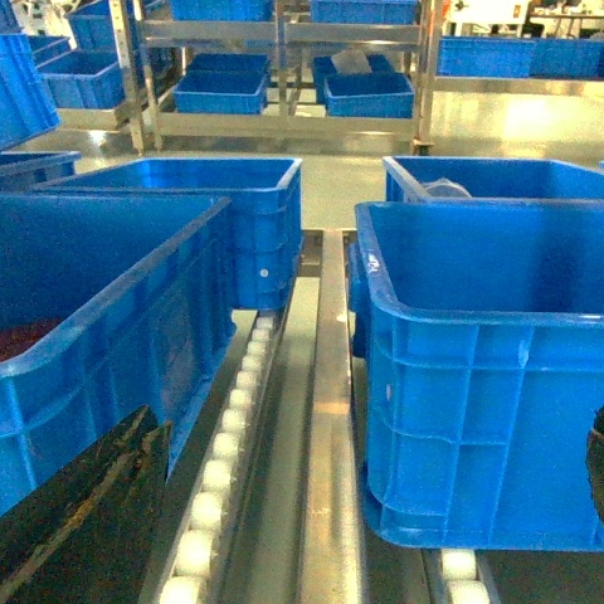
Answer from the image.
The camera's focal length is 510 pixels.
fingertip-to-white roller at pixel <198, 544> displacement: left by 10.2 cm / down by 24.0 cm / forward by 14.1 cm
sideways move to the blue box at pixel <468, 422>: right by 6.6 cm
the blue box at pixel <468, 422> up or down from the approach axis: down
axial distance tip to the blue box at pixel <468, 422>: 13.9 cm
